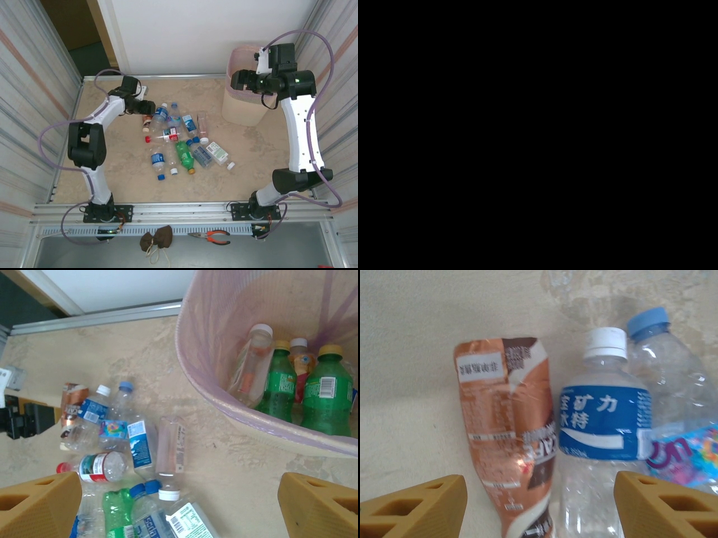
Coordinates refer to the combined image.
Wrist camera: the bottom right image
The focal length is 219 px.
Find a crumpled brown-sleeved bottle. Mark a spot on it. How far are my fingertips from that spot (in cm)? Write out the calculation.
Where the fingertips would meet: pixel (538, 481), depth ≈ 9.4 cm
Crumpled brown-sleeved bottle: pixel (508, 438), depth ≈ 12.1 cm
Ahead = object depth - fingertip depth = 12.1 - 9.4 = 2.7 cm
Right of the fingertips ≈ -1.6 cm
Down from the fingertips ≈ -1.4 cm
Straight-line distance = √(ahead² + right² + down²) = √(2.7² + (-1.6)² + (-1.4)²) = 3.4 cm
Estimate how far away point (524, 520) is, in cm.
13.8
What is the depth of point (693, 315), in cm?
22.0
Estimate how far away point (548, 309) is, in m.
0.190
